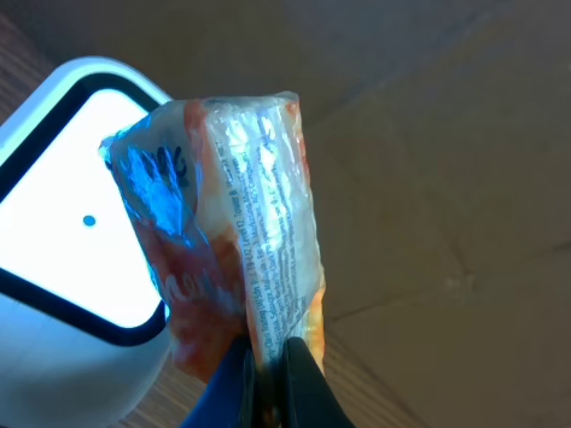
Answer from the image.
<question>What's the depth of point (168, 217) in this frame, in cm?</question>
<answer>Maybe 8.4 cm.</answer>
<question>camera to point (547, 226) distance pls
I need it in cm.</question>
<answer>Maybe 22.1 cm.</answer>
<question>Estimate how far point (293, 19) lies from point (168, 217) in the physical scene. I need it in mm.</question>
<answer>They're about 149 mm apart.</answer>
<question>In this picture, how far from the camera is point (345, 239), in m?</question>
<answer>Its depth is about 0.269 m.</answer>
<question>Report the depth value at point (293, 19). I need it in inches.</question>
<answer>Roughly 7.6 in.</answer>
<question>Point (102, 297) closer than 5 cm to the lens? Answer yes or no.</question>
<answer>no</answer>
